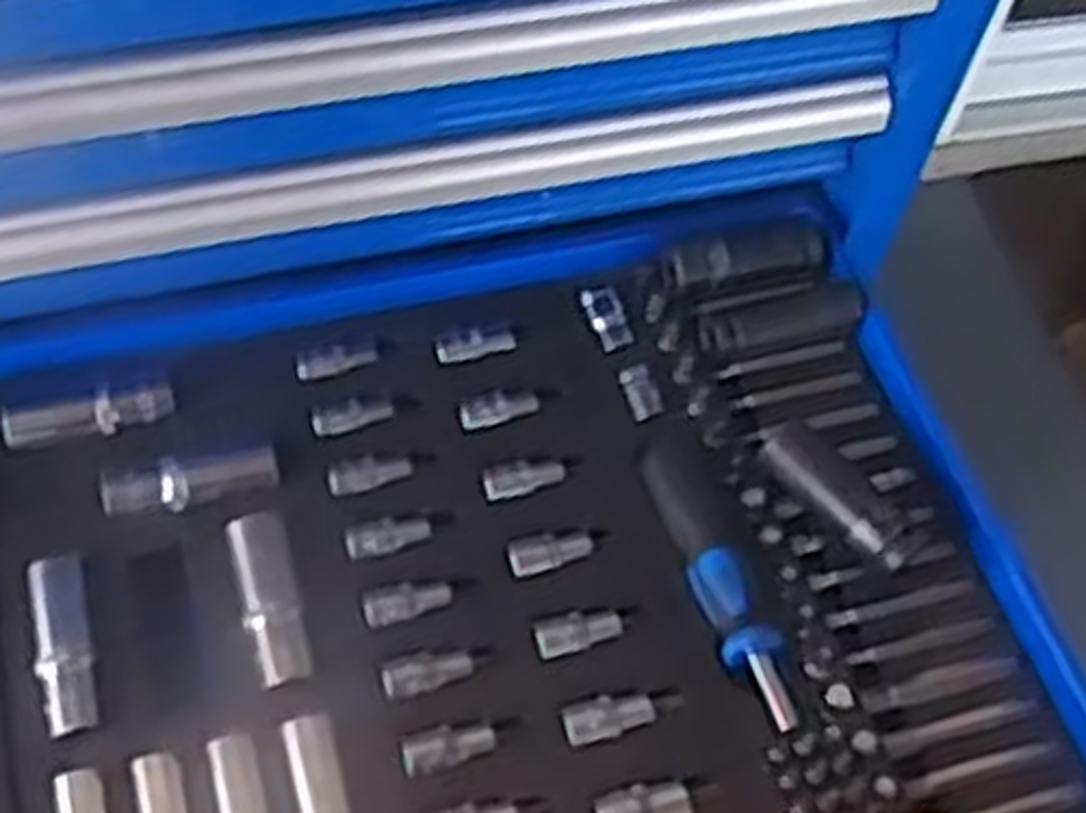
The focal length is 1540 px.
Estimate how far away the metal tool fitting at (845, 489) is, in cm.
69.9
